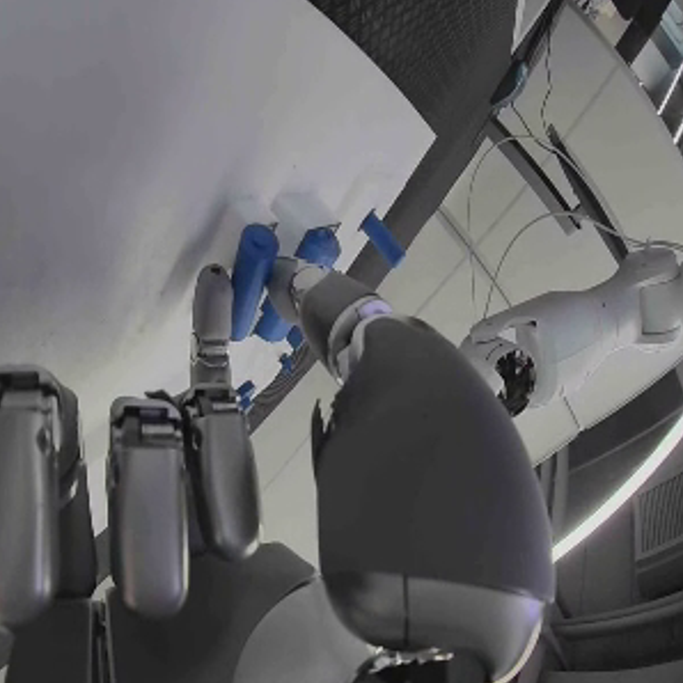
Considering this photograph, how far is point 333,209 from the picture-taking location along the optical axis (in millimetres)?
191

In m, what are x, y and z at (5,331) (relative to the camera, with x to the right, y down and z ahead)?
(-0.085, -0.004, 0.048)

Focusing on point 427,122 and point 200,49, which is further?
point 427,122

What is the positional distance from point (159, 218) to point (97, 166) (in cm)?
2.8

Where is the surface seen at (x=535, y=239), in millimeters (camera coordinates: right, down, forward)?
(851, -352, 1220)

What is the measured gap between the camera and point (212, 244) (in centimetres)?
11.1

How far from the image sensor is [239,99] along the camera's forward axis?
77 mm

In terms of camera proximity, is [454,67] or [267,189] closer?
[267,189]

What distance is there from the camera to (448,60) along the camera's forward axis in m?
0.191

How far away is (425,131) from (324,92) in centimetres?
17.7

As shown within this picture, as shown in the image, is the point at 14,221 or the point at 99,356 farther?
the point at 99,356

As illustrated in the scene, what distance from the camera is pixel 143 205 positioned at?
7.0 centimetres

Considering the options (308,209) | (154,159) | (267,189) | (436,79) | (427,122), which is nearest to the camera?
(154,159)

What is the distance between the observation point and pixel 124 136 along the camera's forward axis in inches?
2.10

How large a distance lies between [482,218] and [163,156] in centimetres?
147.0

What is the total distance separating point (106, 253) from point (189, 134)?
36 mm

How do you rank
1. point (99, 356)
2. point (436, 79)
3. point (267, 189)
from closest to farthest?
point (99, 356)
point (267, 189)
point (436, 79)

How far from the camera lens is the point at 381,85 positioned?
13.8cm

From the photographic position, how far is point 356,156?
0.169 m

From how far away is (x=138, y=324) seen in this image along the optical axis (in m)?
0.100

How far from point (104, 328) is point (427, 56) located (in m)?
0.206

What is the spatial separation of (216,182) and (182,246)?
0.022 m

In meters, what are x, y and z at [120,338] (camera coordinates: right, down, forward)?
(-0.081, -0.002, 0.095)
